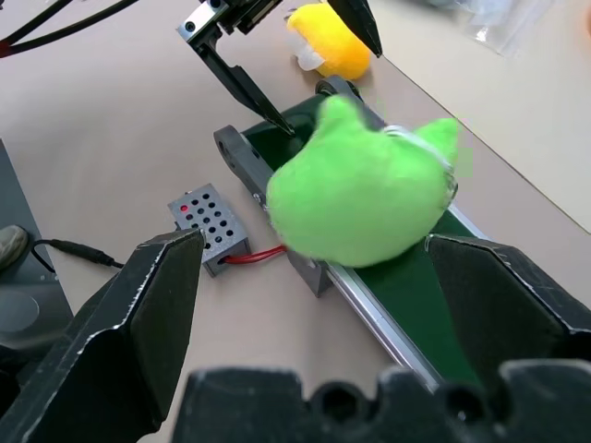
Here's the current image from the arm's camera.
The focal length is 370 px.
Q1. how much farther is the toy @ 365,189 compared to the spot at pixel 177,275
Round it.
A1. roughly 4in

Q2. How much farther into the scene does the spot at pixel 150,228 lie than the spot at pixel 141,366? Round it.
A2. roughly 10in

Q3. What distance is the spot at pixel 238,256 from the camera at? Round it.
A3. roughly 11in

Q4. Let me know the depth of the spot at pixel 225,144. Round it.
A4. roughly 10in

Q5. What's the distance from my viewpoint to the spot at pixel 295,190? Round it.
A5. roughly 7in

Q6. The spot at pixel 177,275 and the spot at pixel 150,228: distance? Round it.
A6. roughly 10in

Q7. Quick one: depth of the spot at pixel 294,247? Round it.
A7. roughly 8in

Q8. I'd like to know the distance between the spot at pixel 294,247 and the toy @ 365,189. Round it.
A8. roughly 2in

